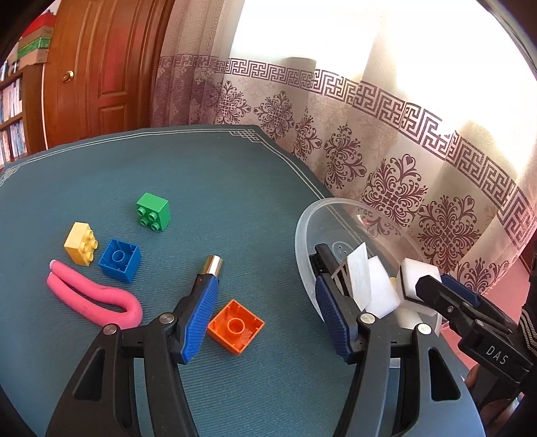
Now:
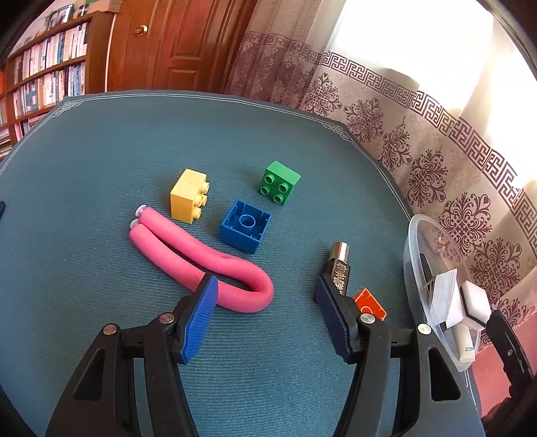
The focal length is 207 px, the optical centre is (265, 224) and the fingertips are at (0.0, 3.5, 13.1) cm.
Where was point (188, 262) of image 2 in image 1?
[82, 297]
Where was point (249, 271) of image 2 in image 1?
[118, 297]
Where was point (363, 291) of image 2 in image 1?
[230, 302]
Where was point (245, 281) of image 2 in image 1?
[120, 306]
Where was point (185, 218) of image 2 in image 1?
[82, 262]
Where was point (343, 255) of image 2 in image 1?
[214, 268]
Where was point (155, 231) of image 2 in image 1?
[62, 278]
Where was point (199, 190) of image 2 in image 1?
[83, 238]
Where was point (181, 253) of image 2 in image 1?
[78, 291]
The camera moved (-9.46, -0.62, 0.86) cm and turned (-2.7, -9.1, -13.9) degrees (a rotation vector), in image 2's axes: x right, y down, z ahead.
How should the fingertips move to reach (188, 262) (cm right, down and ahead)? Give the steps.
In image 1: (82, 297)
Lens distortion: too large to triangulate
Estimated depth ≈ 13.1 cm
Right of the camera ≈ -5.2 cm
Down from the camera ≈ 2.6 cm
Offset = (right, down, depth) − fingertips = (-5.2, 2.6, 13.1) − (0.0, 3.5, 13.1) = (-5.2, -0.9, 0.0) cm
Between the fingers? no
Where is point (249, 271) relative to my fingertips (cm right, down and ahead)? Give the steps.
In image 1: (118, 297)
Lens distortion: too large to triangulate
Estimated depth ≈ 13.9 cm
Right of the camera = (x − centre x) × depth ÷ focal length = (249 − 265) × 13.9 ÷ 207 = -1.1 cm
Down from the camera = (y − centre y) × depth ÷ focal length = (271 − 224) × 13.9 ÷ 207 = 3.2 cm
Offset = (right, down, depth) − fingertips = (-1.1, 3.2, 13.9) − (0.0, 3.5, 13.1) = (-1.1, -0.3, 0.8) cm
Between the fingers? maybe
